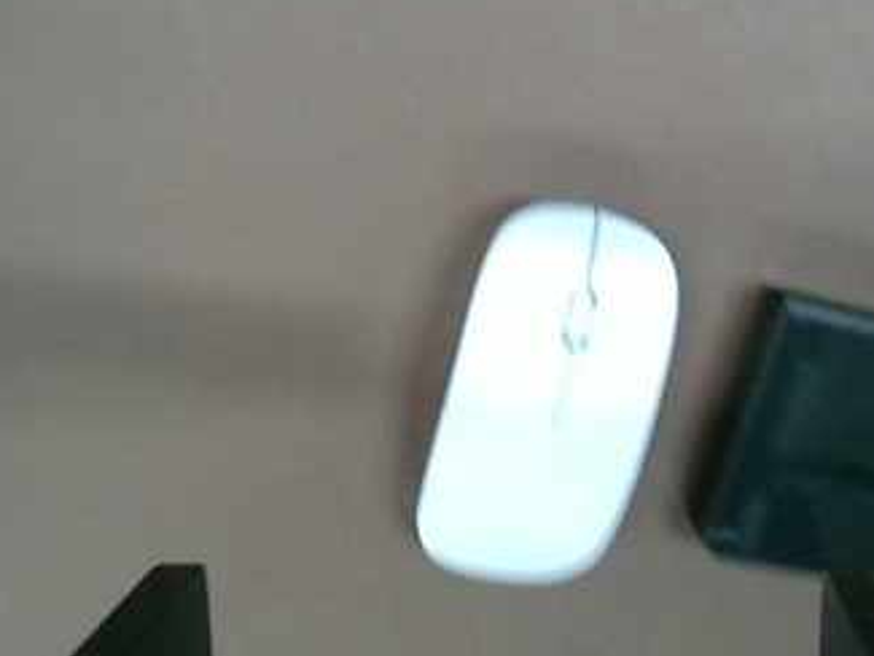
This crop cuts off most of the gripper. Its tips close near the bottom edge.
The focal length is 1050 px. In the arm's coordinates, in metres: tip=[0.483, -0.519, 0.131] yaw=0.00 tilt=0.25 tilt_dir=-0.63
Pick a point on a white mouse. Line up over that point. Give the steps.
White mouse: pixel (547, 426)
Where the gripper would land: (453, 374)
Gap right in the picture ≈ 0.024 m
Gap up in the picture ≈ -0.016 m
Picture right, in the arm's axes = (cos(yaw), sin(yaw)) = (cos(0.00), sin(0.00)) = (1.000, 0.000)
Picture up, in the arm's axes = (-sin(yaw), cos(yaw)) = (0.000, 1.000)
Move = gap right × picture right + gap up × picture up = 0.024 × (1.000, 0.000) + (-0.016) × (0.000, 1.000) = (0.024, -0.016) m
Target = tip + move = (0.483, -0.519) + (0.024, -0.016) = (0.507, -0.535) m
Distance to move = √(0.024² + (-0.016)²) = 0.029 m
Lined up before moving (within 0.02 m)? 0.029 ≥ 0.02, so no
